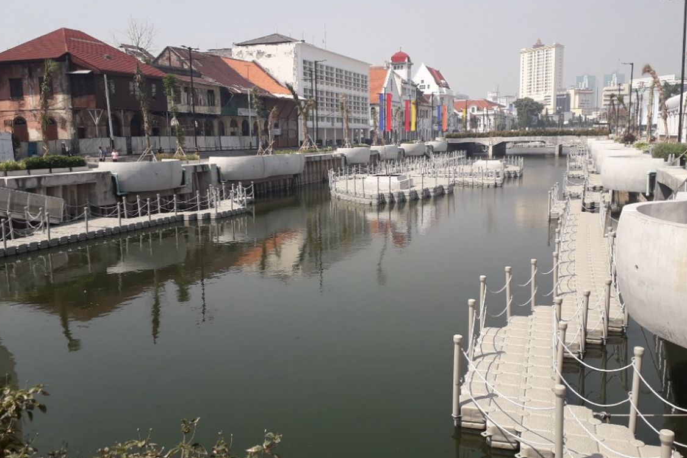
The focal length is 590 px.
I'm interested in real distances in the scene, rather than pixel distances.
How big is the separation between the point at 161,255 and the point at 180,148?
1982 cm

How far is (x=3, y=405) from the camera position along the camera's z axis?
18.3 feet

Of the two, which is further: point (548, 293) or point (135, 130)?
point (135, 130)

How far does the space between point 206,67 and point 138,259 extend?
47.0 metres

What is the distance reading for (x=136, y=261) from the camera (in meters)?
29.0

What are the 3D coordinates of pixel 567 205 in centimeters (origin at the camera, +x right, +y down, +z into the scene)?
(1472, -156, 3841)

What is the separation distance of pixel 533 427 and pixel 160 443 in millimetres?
7721

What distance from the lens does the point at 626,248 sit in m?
11.9

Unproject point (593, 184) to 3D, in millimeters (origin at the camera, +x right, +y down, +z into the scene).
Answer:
(20863, -3721, 48825)

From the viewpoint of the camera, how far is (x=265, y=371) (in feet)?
53.0

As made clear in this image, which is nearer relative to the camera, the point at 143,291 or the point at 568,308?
the point at 568,308

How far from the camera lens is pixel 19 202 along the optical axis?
31141mm

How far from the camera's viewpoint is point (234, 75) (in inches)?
2990

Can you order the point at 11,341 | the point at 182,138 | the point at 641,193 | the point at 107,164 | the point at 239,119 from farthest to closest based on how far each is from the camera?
the point at 239,119 > the point at 182,138 > the point at 107,164 > the point at 641,193 > the point at 11,341

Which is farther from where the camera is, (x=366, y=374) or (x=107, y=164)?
(x=107, y=164)

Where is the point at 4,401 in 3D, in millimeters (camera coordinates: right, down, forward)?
(-3237, 1649, 5635)

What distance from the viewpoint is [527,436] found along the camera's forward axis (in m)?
10.9

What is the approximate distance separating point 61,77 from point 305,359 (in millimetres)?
43656

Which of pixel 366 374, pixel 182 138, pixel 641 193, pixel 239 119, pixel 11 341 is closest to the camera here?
pixel 366 374

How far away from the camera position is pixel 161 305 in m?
22.4

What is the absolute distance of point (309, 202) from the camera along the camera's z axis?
171ft

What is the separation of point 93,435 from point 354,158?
61.8 metres

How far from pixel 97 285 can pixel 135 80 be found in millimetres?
33789
